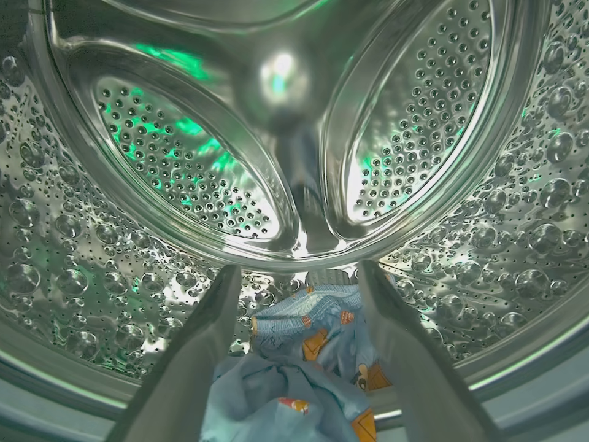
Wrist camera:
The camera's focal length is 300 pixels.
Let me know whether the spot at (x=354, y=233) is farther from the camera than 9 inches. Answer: yep
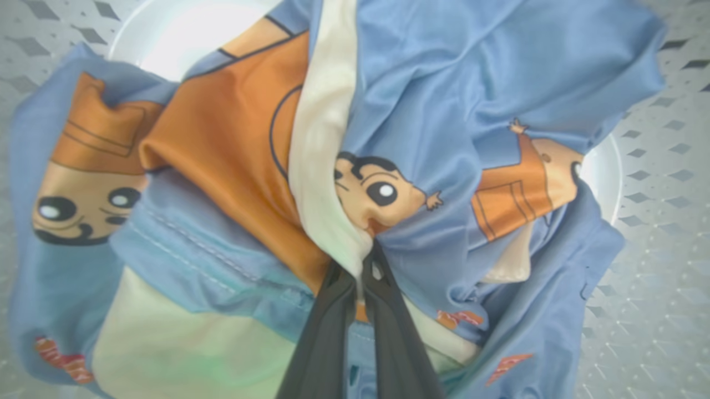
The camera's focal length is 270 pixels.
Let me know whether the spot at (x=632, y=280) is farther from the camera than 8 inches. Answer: nope
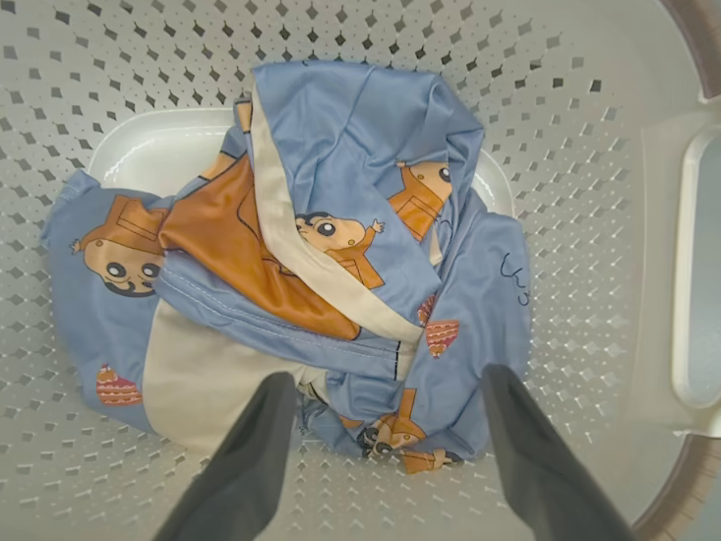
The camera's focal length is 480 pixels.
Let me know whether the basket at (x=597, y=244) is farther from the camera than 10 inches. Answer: nope
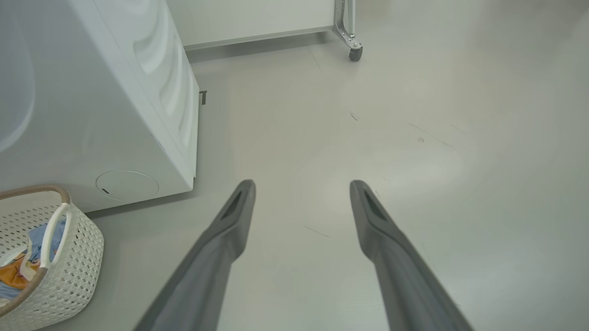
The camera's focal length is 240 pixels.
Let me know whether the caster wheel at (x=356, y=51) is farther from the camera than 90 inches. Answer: nope
